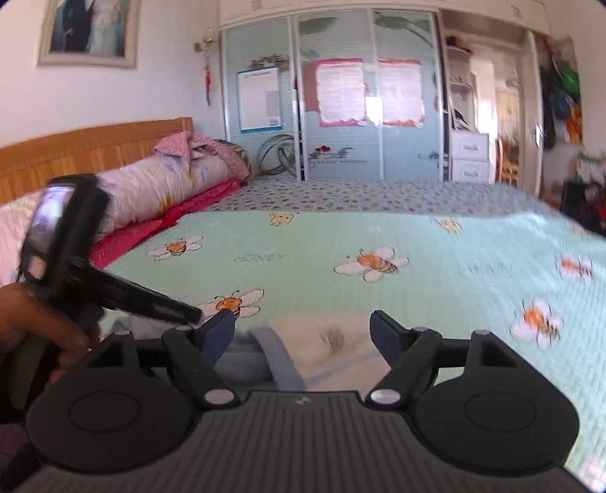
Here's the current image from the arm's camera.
Q1. Can the camera see the wardrobe right now?
A1. Yes.

Q2. Depth reading at point [452, 66]? Answer in m. Just the number.
A2. 2.06

Q3. the depth at the wooden headboard at [95, 148]? Answer in m. Just the number. Answer 'absent' if you can't see it.
A3. 1.01

